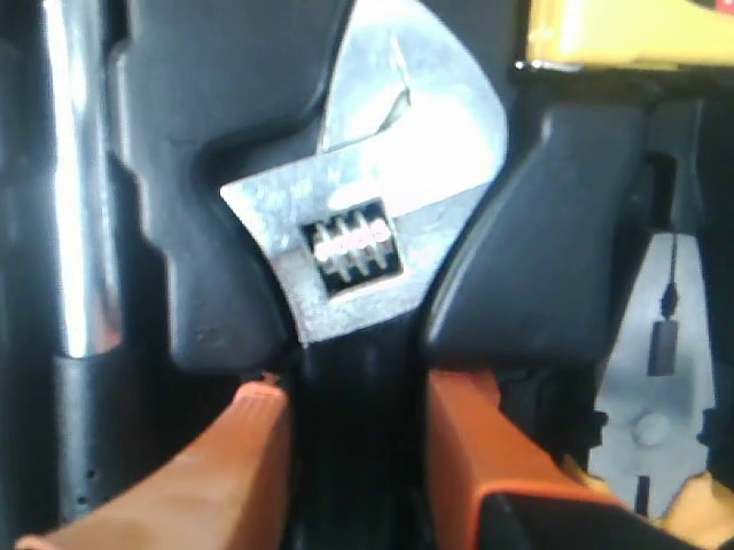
which one is more distant point (265, 494) or the adjustable wrench at (367, 219)
The adjustable wrench at (367, 219)
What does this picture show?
It shows a close-up of hand tools, including an adjustable wrench and what look like pliers, set in a black molded case, with orange gripper fingers reaching in from the bottom edge.
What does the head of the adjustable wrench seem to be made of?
It seems to be made of shiny, silver-colored metal.
Depth to point (22, 119), please.
9.2 cm
